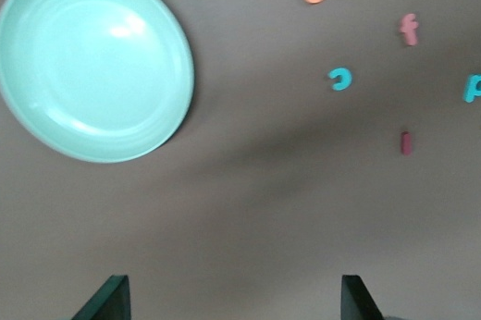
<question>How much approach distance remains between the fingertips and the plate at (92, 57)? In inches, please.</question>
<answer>It's 8.9 in.</answer>
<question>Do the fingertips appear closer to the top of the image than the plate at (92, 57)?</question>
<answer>No.</answer>
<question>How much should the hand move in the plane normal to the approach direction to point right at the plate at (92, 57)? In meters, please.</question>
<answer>It's 0.166 m to the left and 0.138 m up in the gripper's frame.</answer>
